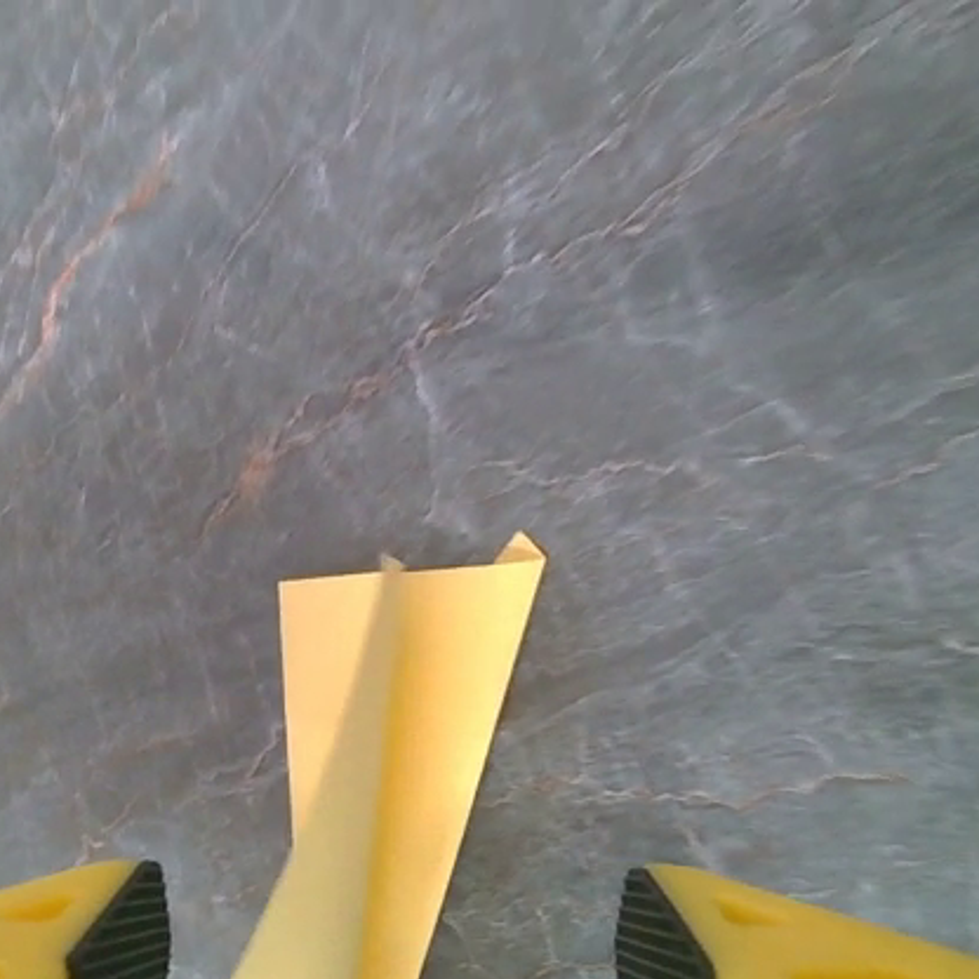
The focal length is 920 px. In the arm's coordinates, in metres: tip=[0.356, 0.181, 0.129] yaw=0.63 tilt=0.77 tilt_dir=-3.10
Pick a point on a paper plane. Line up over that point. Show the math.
Paper plane: at (394, 780)
Going straight down, the gripper lands at: (751, 708)
Offset right in the image ≈ -0.085 m
Offset up in the image ≈ -0.028 m
Image right, in the arm's axes = (cos(yaw), sin(yaw)) = (cos(0.63), sin(0.63)) = (0.808, 0.589)
Image up, in the arm's axes = (-sin(yaw), cos(yaw)) = (-0.589, 0.808)
Move = offset right × image right + offset up × image up = -0.085 × (0.808, 0.589) + (-0.028) × (-0.589, 0.808) = (-0.052, -0.073) m
Target = tip + move = (0.356, 0.181) + (-0.052, -0.073) = (0.304, 0.108) m
Distance to move = √((-0.052)² + (-0.073)²) = 0.090 m
Lined up before moving (within 0.02 m)? 0.090 ≥ 0.02, so no
